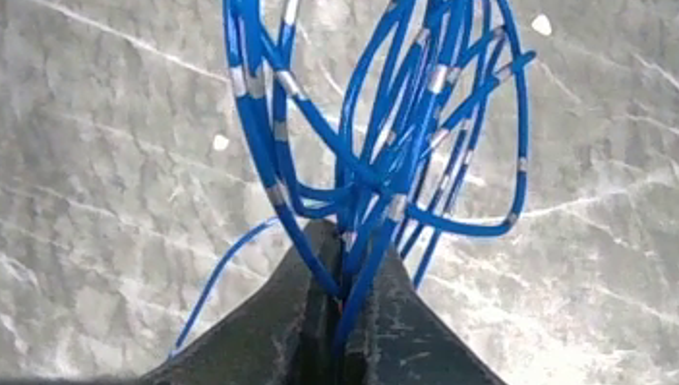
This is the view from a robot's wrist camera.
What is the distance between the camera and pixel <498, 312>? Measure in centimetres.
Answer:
~38.3cm
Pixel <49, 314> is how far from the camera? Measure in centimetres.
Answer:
~36.5cm
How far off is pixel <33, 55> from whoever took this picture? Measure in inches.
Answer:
~14.5in
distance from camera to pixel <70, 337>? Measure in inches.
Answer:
~14.4in
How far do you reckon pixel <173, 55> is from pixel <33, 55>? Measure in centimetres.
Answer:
~5.9cm
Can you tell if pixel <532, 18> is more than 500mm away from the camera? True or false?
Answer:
False
